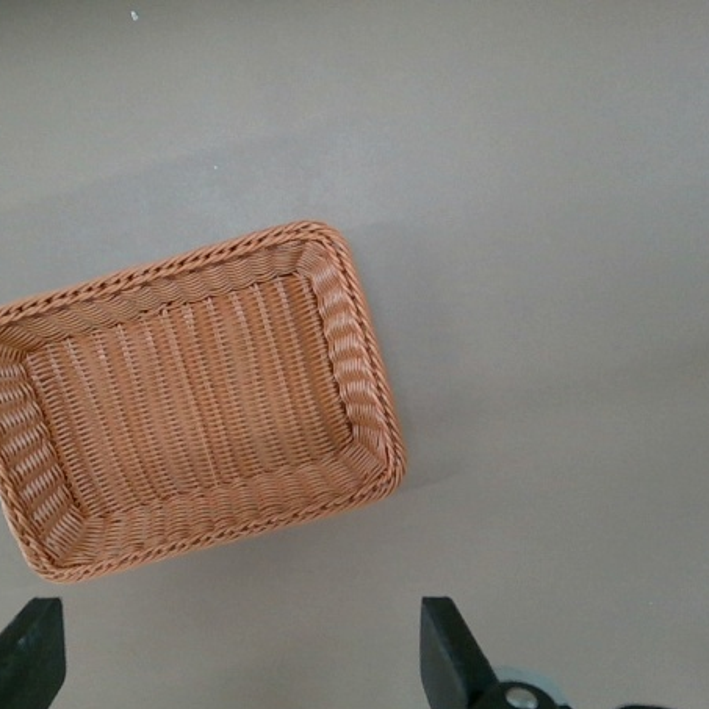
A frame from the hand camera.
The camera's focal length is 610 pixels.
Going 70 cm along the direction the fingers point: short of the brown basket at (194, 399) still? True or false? false
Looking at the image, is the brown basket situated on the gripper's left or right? left
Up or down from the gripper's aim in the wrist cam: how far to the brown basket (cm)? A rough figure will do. up 1 cm
